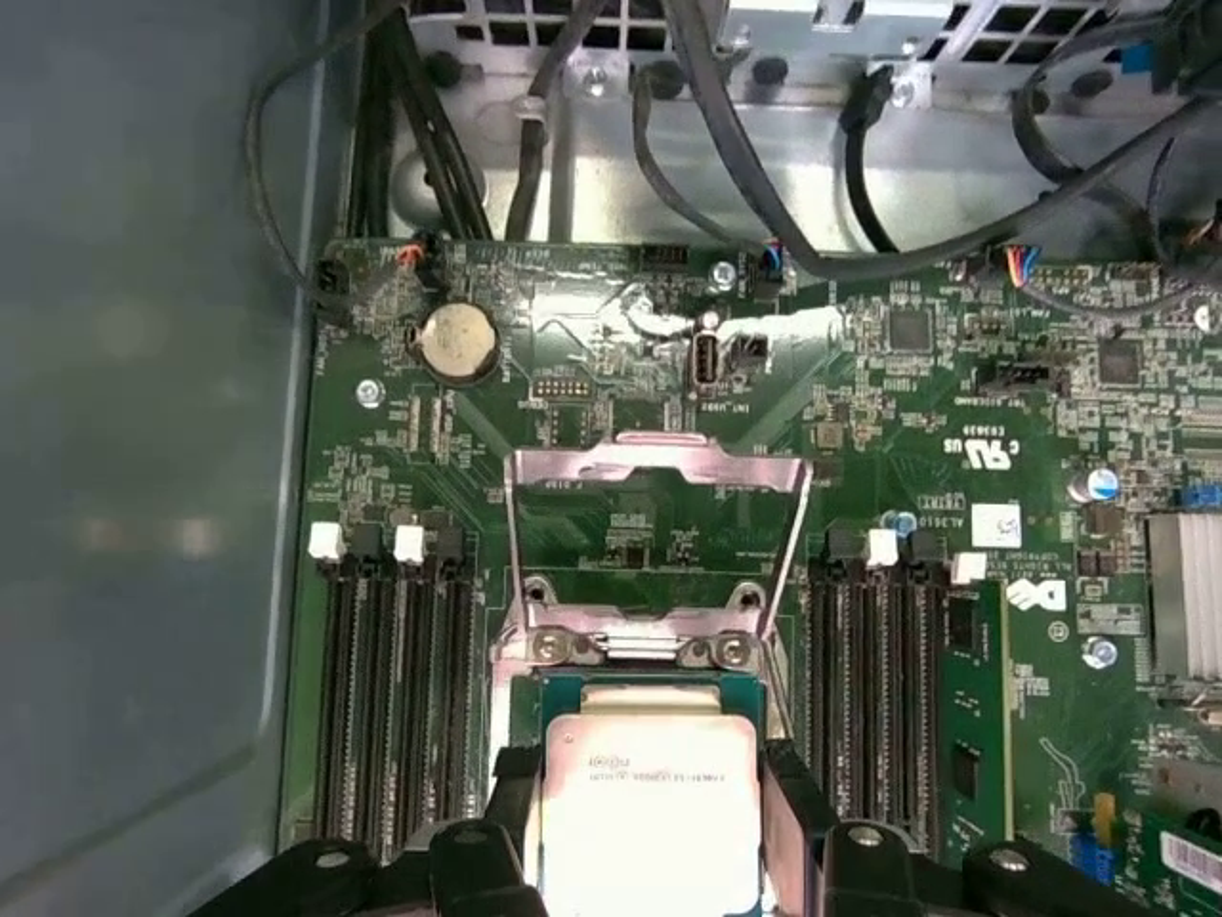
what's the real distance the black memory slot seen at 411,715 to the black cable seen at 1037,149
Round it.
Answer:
About 0.22 m.
